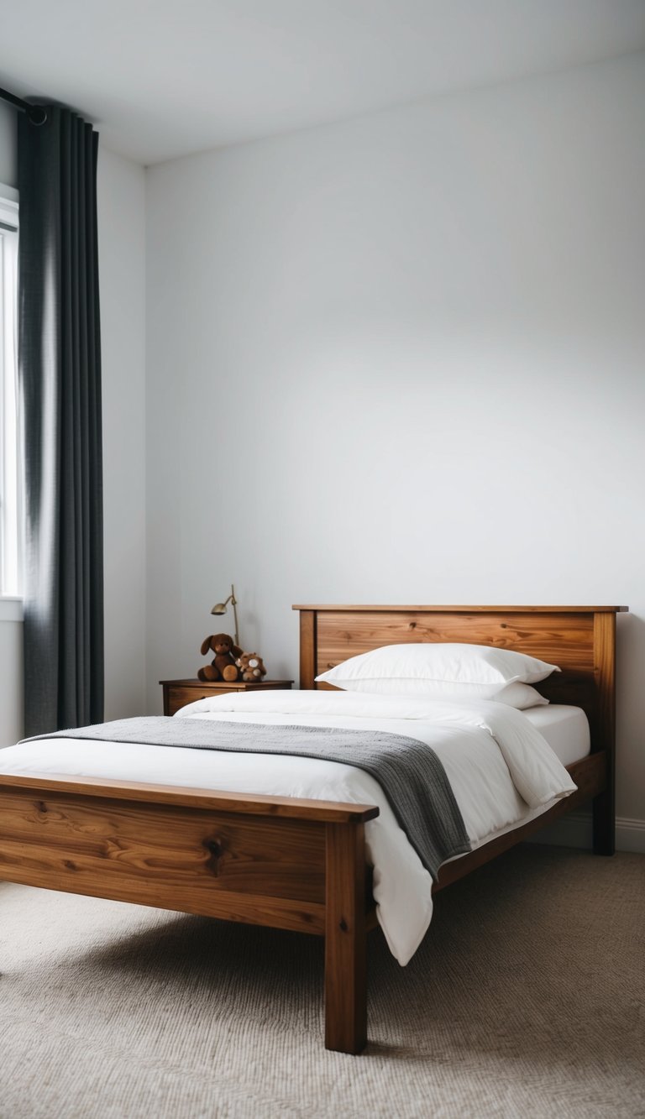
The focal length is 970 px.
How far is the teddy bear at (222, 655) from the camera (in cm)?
405.1
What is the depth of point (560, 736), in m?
3.154
